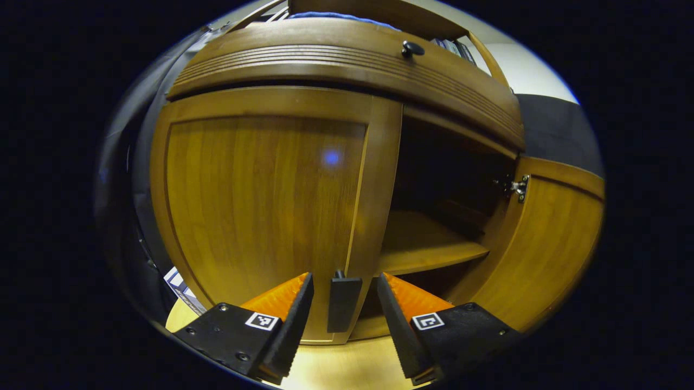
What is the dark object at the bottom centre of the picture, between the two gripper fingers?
A door handle
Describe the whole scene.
A gripper with two black and orange fingers is in front of a wooden cabinet, seen through a fisheye lens. The left door is closed, while the right one stands open and shows a shelf inside. A drawer with a dark knob runs across the top.
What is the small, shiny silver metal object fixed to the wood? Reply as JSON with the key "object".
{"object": "hinge"}
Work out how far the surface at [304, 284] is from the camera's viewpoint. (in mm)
115
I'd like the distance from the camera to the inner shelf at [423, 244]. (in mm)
257
